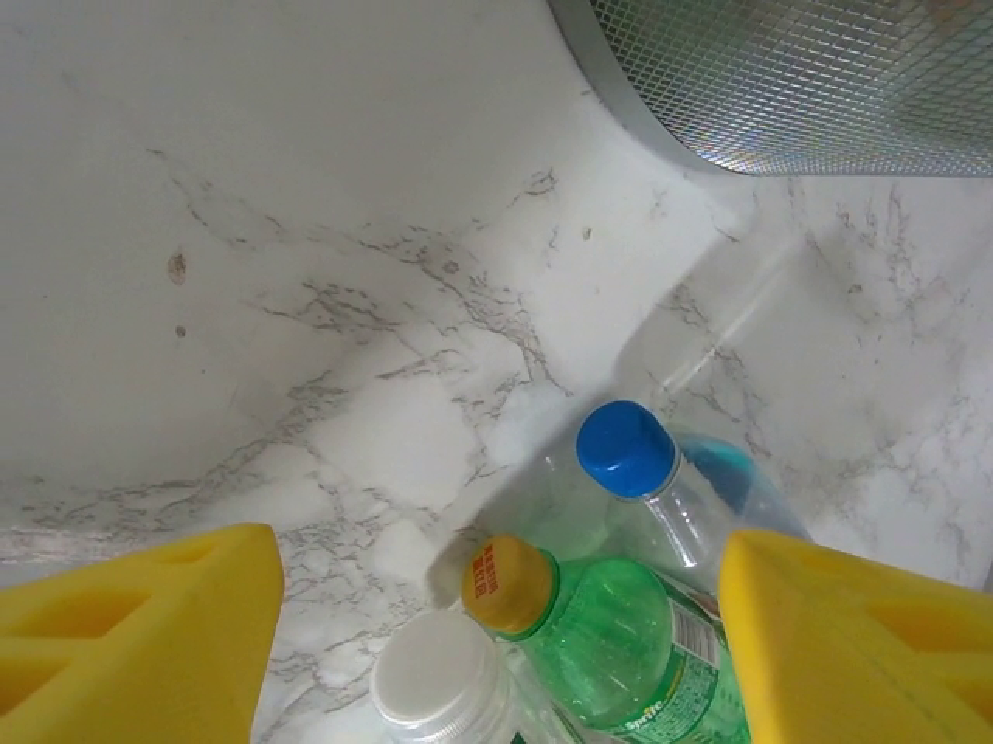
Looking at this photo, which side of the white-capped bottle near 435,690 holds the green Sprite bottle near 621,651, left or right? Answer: right
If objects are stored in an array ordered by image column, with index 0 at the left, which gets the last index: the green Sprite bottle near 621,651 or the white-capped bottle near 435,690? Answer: the green Sprite bottle
